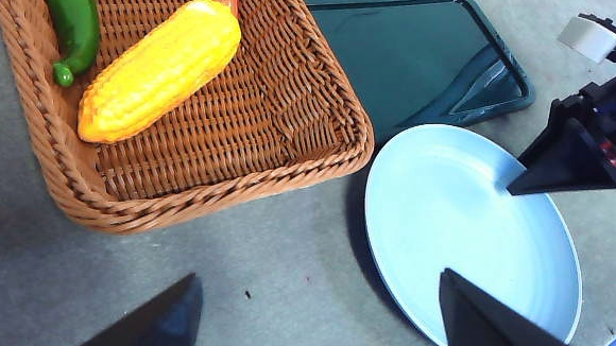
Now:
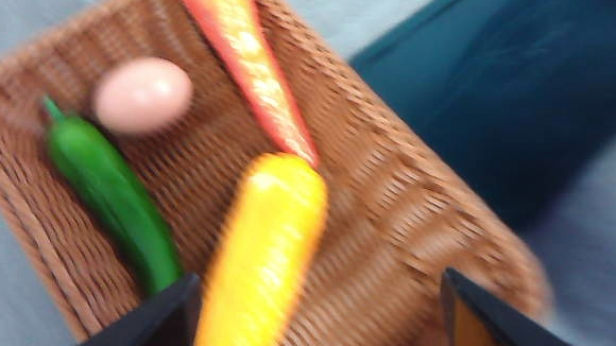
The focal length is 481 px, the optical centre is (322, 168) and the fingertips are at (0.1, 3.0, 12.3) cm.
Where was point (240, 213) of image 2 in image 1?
[170, 17]
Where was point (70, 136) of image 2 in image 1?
out of view
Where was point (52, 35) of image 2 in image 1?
out of view
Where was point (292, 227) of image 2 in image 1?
[211, 33]
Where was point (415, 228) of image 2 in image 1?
[294, 100]
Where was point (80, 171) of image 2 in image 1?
out of view
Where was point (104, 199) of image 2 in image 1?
out of view
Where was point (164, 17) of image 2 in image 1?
out of view
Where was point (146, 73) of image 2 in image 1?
out of view
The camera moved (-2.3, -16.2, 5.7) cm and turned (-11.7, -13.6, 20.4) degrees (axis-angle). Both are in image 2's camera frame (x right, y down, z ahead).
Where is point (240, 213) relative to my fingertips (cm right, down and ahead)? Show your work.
Match in image 1: (170, 17)
Lens distortion: small
With the camera's turn undone = (170, 17) rotated by (11.7, 13.6, -20.4) degrees = (220, -39)
Shift in y = -39 - 213 = -252 px
Pixels from centre = -39 - 168 = -207 px
Depth = (focal length * move down - pixels from centre * move ahead) / shift = (481 * (-16.2) - (-207) * 5.7) / (-252) = (-7792.2 - (-1179.9)) / (-252) = -6612.3 / (-252) = 26.2 cm
Right of the camera = (x - centre x) * depth / focal length = (240 - 322) * 26.2 / 481 = -4.5 cm
Down from the camera = (y - centre y) * depth / focal length = (213 - 168) * 26.2 / 481 = 2.5 cm
From the fingertips = (right, down, depth) - fingertips = (-4.5, 2.5, 26.2) - (0.1, 3.0, 12.3) = (-4.6, -0.5, 13.9) cm
Between the fingers? no
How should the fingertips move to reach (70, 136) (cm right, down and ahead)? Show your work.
Match in image 1: out of view, so can't triangulate
Estimated depth ≈ 28.3 cm
Right of the camera = (x - centre x) * depth / focal length = (70 - 322) * 28.3 / 481 = -14.8 cm
Down from the camera = (y - centre y) * depth / focal length = (136 - 168) * 28.3 / 481 = -1.9 cm
From the fingertips = (right, down, depth) - fingertips = (-14.8, -1.9, 28.3) - (0.1, 3.0, 12.3) = (-14.9, -4.9, 16.0) cm
Between the fingers? no
